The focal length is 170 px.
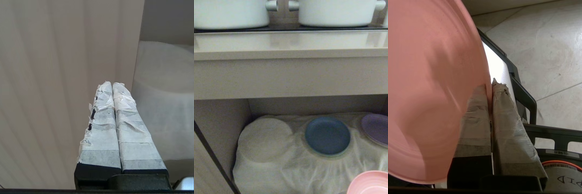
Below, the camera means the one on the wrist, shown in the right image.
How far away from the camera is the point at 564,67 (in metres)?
0.624

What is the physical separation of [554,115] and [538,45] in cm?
26.9

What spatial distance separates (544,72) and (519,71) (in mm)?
93

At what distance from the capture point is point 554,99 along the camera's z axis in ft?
2.171

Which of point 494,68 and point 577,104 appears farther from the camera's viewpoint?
point 577,104

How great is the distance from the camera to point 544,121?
692 millimetres

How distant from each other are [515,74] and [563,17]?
0.965 feet

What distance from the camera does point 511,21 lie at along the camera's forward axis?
63.9 centimetres

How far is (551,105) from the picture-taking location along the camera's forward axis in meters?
0.670

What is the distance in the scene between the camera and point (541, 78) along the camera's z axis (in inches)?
25.85

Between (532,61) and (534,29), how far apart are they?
0.110 m

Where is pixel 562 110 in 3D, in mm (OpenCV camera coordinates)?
(289, 52, 664)

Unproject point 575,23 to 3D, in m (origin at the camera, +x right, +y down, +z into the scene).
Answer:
(0.297, -0.241, 0.581)

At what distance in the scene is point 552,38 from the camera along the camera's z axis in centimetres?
61.3

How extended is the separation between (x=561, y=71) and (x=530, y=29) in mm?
187

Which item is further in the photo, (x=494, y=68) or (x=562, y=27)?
(x=562, y=27)

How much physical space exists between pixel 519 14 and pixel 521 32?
6.2 cm

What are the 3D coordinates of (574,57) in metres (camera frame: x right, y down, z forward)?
(0.308, -0.135, 0.607)

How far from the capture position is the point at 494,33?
0.668 metres

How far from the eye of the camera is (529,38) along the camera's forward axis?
2.083 feet
